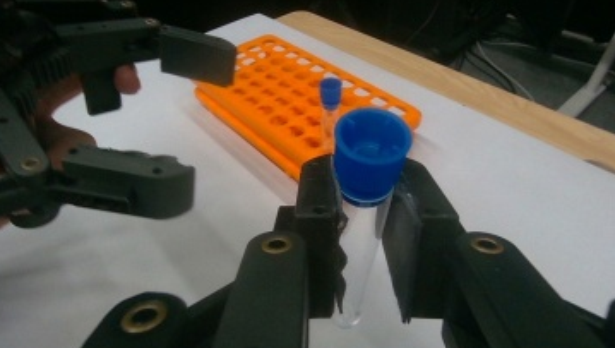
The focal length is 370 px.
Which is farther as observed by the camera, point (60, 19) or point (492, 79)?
point (492, 79)

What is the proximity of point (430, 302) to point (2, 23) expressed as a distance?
0.637ft

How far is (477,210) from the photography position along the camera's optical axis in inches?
12.63

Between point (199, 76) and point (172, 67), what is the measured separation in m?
0.015

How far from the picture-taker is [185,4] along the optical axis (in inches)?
46.07

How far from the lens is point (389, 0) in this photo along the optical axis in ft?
4.913

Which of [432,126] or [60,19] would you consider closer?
[60,19]

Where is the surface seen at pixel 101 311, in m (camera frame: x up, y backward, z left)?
(-0.099, -0.275, 0.148)

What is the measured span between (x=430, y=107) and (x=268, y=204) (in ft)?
0.749

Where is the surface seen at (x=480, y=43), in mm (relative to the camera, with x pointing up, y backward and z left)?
(661, -1835, -879)

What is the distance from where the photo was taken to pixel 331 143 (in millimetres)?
300

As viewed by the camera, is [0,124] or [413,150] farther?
[413,150]

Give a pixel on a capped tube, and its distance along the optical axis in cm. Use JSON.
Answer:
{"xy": [364, 220], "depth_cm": 7.8}

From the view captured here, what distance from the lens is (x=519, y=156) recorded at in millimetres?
364

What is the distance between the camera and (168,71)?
8.10 inches

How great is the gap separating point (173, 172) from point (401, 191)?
7.9 cm

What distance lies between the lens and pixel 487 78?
160.7cm

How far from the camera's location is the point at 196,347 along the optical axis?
0.058 metres
